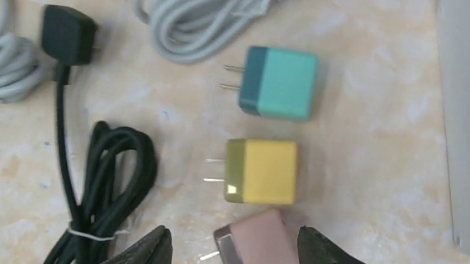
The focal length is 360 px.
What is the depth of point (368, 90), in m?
0.239
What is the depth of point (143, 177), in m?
0.240
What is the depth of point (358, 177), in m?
0.238
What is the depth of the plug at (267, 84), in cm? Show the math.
Actual span ≈ 4.3 cm
Endpoints: (263, 116), (273, 48)
Apparent span = √((273 − 263)² + (116 − 48)²) = 69 px
Distance = focal length × actual span / apparent span = 360 × 4.3 / 69 = 22.4 cm
